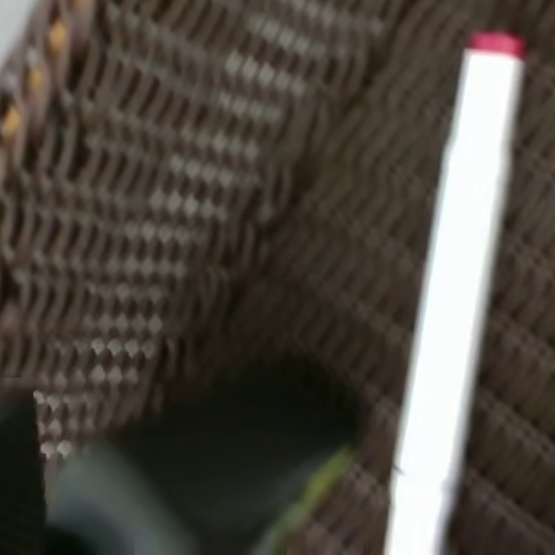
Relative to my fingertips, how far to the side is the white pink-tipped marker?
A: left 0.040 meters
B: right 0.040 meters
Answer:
B: right 0.040 meters
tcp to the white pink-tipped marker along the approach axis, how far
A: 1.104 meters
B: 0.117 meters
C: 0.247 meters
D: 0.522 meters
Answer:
B: 0.117 meters
